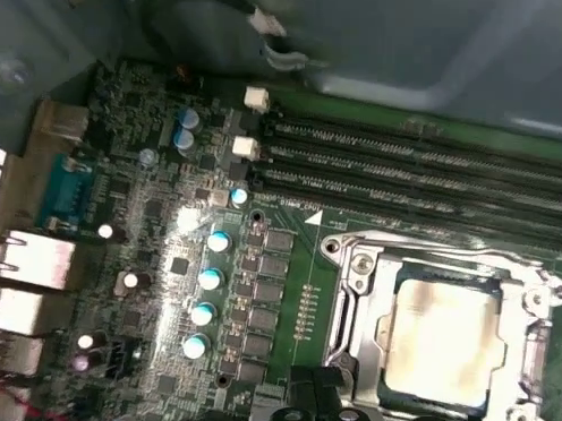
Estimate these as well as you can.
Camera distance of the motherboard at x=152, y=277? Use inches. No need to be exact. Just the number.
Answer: 7
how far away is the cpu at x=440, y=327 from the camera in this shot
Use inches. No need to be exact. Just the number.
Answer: 7
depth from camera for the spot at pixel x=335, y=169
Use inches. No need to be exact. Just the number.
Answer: 7
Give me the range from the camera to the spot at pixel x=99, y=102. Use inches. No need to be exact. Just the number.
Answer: 8
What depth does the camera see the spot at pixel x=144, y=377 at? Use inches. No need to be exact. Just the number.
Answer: 7
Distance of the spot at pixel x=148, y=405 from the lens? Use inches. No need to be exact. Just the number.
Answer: 7
